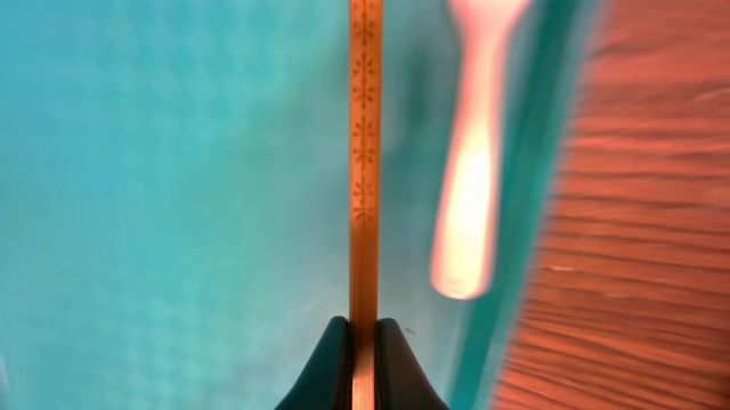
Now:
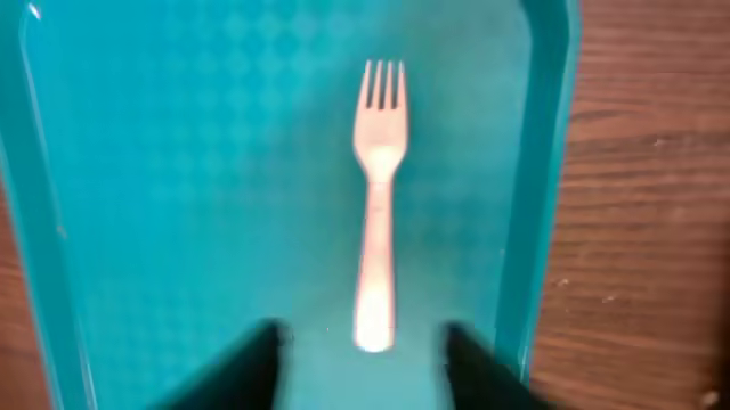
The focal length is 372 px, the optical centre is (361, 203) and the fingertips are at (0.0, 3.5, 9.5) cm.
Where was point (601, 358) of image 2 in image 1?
[593, 364]
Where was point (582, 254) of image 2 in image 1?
[588, 235]
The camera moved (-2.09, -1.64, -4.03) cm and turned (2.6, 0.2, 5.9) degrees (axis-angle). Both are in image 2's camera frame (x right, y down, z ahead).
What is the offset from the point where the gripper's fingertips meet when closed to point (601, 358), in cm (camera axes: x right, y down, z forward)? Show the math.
Match in image 1: (593, 364)
Lens distortion: small
Without the rotation = (593, 364) rotated by (-2.6, -0.2, -5.9) degrees = (612, 359)
Disparity in x = 612 − 601 = 11 px
Pixels from centre = 612 − 361 = 251 px
Depth = (focal length × move right − pixels from centre × move ahead) / disparity = (372 × (-2.09) − 251 × (-4.03)) / 11 = (-777.48 − (-1011.53)) / 11 = 234.05 / 11 = 21.3 cm
Right of the camera ≈ 14.0 cm
Down from the camera ≈ 9.0 cm
Offset = (right, down, depth) − fingertips = (14.0, 9.0, 21.3) − (0.0, 3.5, 9.5) = (14.0, 5.5, 11.8) cm
Between the fingers? no
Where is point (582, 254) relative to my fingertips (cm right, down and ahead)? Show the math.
Match in image 1: (588, 235)
Lens distortion: small
Without the rotation = (588, 235) rotated by (-2.6, -0.2, -5.9) degrees = (590, 228)
Disparity in y = 228 − 254 = -26 px
Pixels from centre = 228 − 203 = 25 px
Depth = (focal length × move down − pixels from centre × move ahead) / disparity = (372 × (-1.64) − 25 × (-4.03)) / (-26) = (-610.08 − (-100.75)) / (-26) = -509.33 / (-26) = 19.6 cm
Right of the camera ≈ 11.8 cm
Down from the camera ≈ 2.7 cm
Offset = (right, down, depth) − fingertips = (11.8, 2.7, 19.6) − (0.0, 3.5, 9.5) = (11.8, -0.8, 10.1) cm
Between the fingers? no
